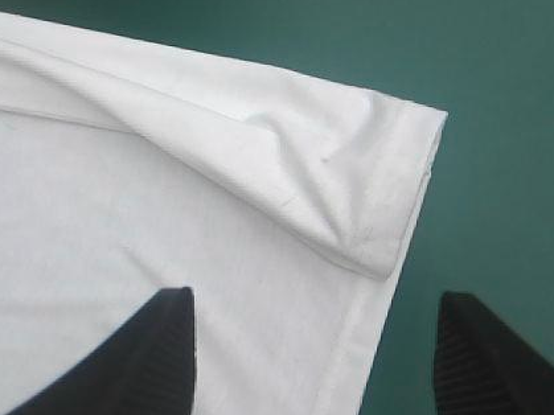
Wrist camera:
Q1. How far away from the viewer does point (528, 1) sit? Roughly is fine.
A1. 33cm

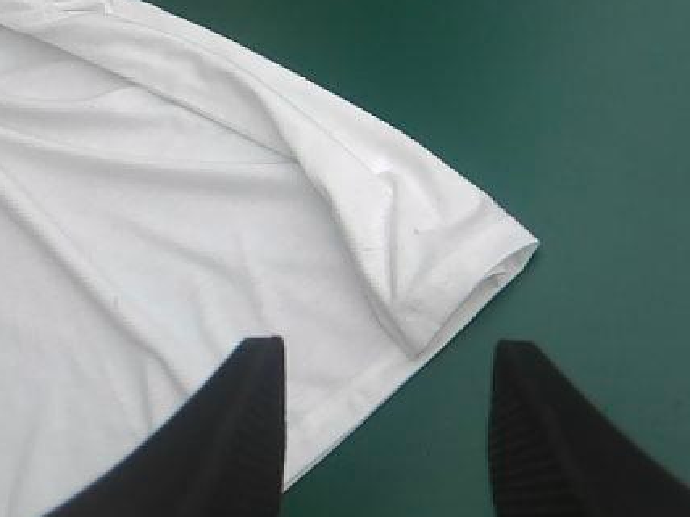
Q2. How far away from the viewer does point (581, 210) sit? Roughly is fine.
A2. 43cm

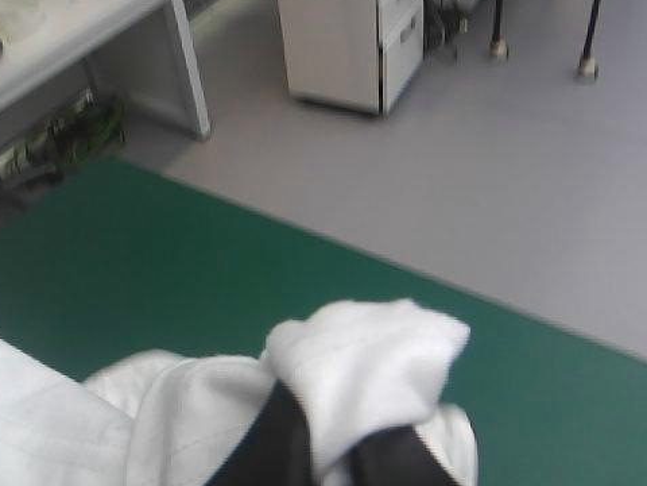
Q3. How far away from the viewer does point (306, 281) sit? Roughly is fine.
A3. 83cm

